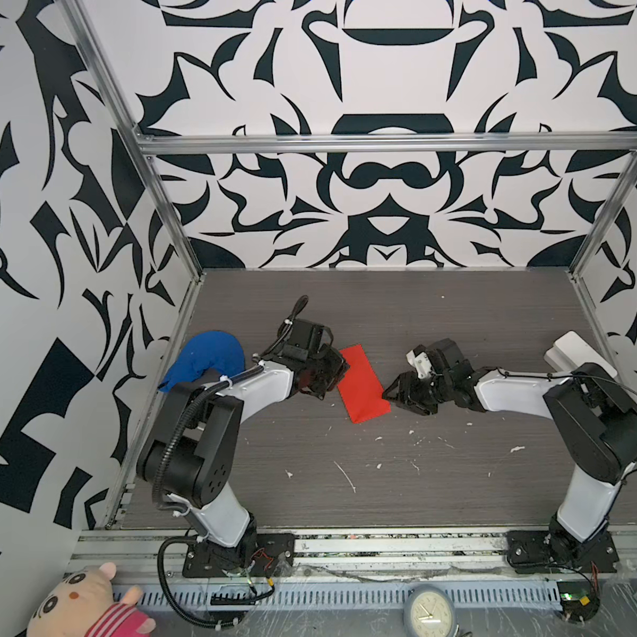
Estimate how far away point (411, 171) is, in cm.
103.7
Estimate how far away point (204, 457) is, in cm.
46.8
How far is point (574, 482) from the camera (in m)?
0.59
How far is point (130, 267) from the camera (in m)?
0.97
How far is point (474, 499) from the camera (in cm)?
82.3
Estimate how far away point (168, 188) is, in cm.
106.2
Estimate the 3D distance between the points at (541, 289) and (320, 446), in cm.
80.6
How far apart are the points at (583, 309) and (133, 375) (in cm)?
123.7
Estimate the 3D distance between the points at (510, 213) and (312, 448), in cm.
82.8
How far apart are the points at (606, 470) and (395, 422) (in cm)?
50.5
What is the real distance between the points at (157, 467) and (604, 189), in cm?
118.0
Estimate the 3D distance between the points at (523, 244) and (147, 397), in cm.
113.8
